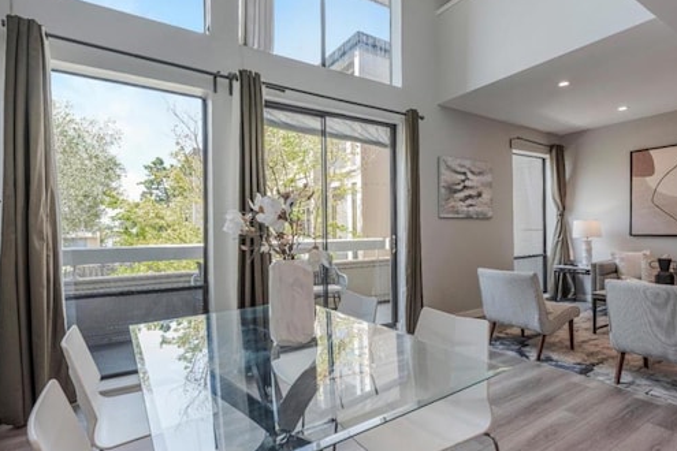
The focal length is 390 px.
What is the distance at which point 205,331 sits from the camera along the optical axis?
2267mm

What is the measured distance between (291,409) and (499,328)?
3744 mm

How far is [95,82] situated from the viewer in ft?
10.3

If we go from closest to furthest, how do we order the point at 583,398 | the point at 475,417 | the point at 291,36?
the point at 475,417 → the point at 583,398 → the point at 291,36

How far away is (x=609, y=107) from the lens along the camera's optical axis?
4.71m

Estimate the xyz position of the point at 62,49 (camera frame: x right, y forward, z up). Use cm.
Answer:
(-191, 291, 122)

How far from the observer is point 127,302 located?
10.6 feet

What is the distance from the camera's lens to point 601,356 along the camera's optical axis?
11.3ft

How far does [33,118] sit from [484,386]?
10.1 ft

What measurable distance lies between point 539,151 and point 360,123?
10.7 ft

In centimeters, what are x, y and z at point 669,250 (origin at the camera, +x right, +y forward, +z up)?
(446, 494, -34)

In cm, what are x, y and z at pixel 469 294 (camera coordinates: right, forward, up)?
(176, 508, -92)

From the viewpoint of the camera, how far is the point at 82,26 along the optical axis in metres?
2.96

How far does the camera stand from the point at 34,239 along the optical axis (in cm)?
263

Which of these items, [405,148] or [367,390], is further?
[405,148]

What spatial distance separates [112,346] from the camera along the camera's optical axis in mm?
3209

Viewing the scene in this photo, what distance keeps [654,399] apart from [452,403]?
6.33 feet

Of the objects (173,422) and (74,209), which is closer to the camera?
(173,422)

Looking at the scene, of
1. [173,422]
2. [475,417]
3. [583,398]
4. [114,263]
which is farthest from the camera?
[114,263]

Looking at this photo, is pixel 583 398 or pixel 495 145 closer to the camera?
pixel 583 398

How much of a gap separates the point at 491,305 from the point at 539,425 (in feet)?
5.33

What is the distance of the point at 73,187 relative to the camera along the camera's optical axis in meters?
3.07

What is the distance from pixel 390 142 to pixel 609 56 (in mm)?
2291
